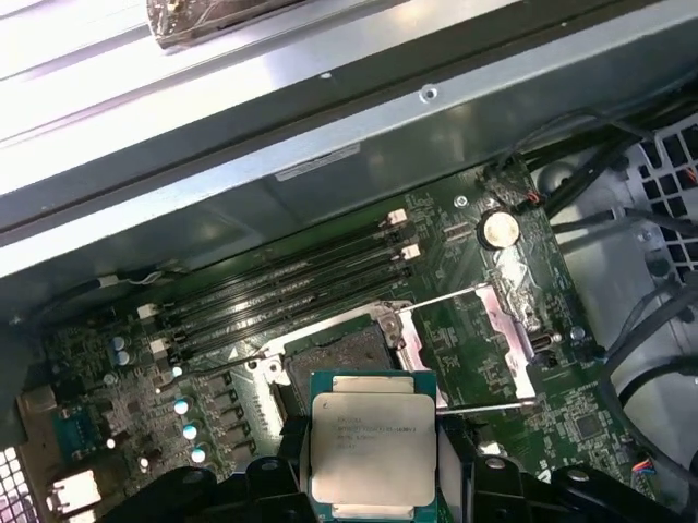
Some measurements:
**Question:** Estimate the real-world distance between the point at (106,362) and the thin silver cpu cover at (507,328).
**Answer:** 22.4 cm

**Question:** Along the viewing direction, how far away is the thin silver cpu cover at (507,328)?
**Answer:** 20.2 cm

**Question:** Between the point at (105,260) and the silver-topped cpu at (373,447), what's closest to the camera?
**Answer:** the silver-topped cpu at (373,447)

